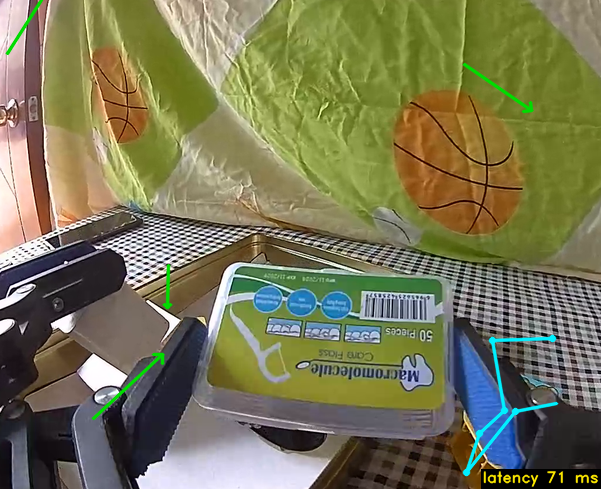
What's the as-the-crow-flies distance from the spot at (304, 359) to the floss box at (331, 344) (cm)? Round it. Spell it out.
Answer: One centimetre.
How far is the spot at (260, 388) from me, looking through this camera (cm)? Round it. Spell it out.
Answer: Ten centimetres.
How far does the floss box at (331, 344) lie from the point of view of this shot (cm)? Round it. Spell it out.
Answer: Ten centimetres.
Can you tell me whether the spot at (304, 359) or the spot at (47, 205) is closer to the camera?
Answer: The spot at (304, 359).
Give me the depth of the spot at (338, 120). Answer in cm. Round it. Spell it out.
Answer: Thirty-nine centimetres.
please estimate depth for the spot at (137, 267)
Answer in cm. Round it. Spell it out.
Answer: Forty centimetres.
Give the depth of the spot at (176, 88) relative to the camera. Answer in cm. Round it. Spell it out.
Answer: Forty-seven centimetres.
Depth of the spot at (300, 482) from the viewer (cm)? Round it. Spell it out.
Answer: Sixteen centimetres.
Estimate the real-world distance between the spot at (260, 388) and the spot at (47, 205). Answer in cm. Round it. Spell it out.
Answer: Eighty centimetres.
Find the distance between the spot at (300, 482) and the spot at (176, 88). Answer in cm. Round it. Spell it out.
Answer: Fifty centimetres.
